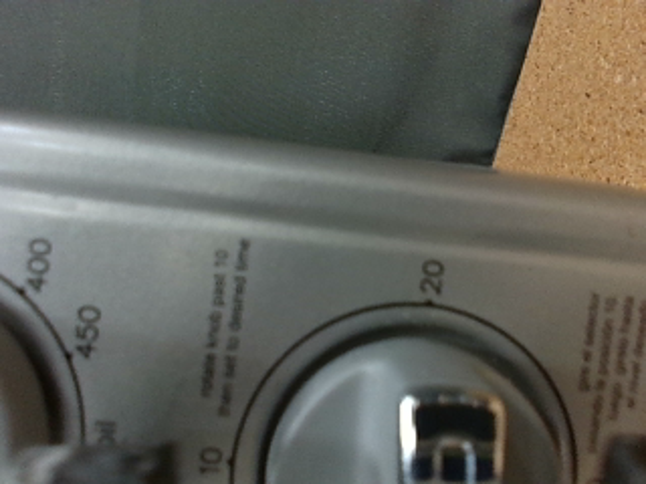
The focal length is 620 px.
How far back from the lens is the grey timer knob @ (449, 414)? Answer in centimeters.

6.2

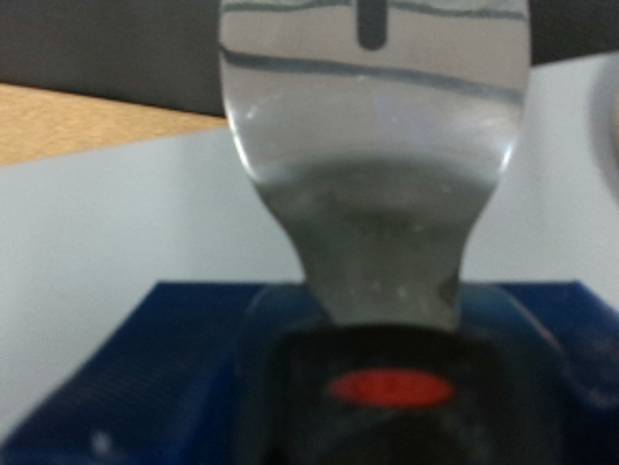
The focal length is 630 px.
How far back from the lens is pixel (61, 267)? Answer in centimeters.

16.6

